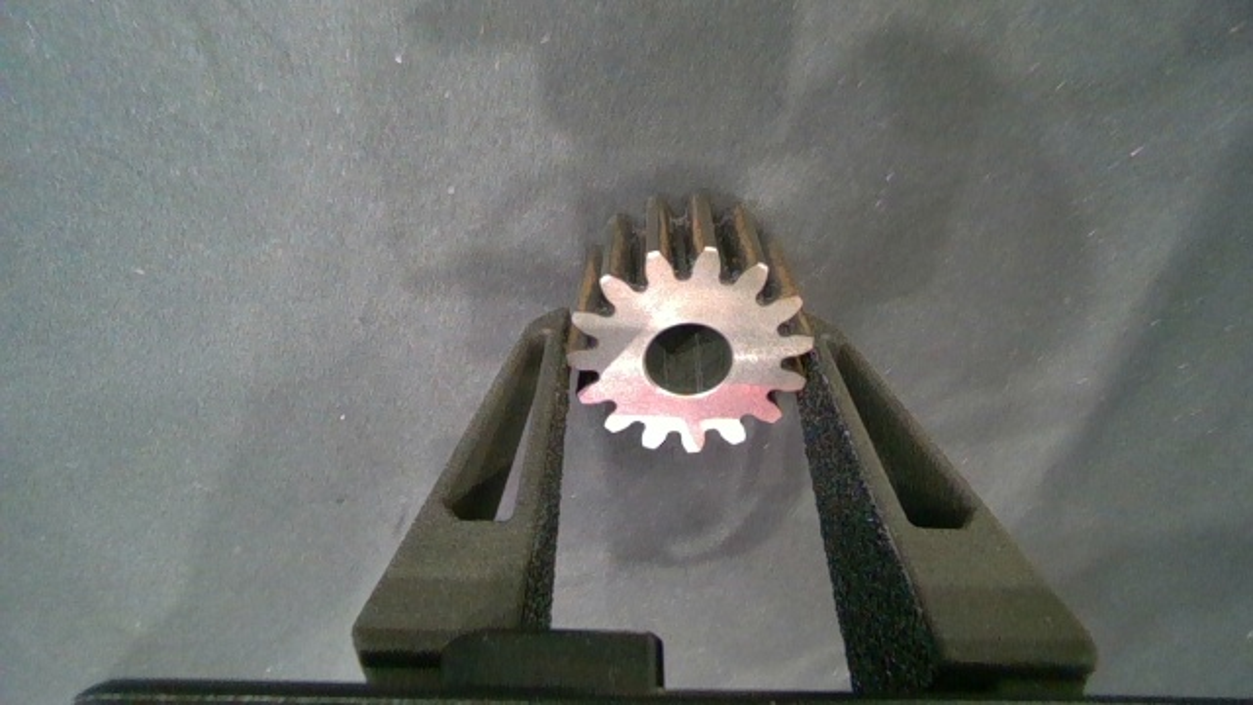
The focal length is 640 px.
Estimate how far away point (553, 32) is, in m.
0.103
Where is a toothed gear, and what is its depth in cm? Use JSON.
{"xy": [686, 296], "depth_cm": 10.5}
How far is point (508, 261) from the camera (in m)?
0.125
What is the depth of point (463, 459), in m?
0.086
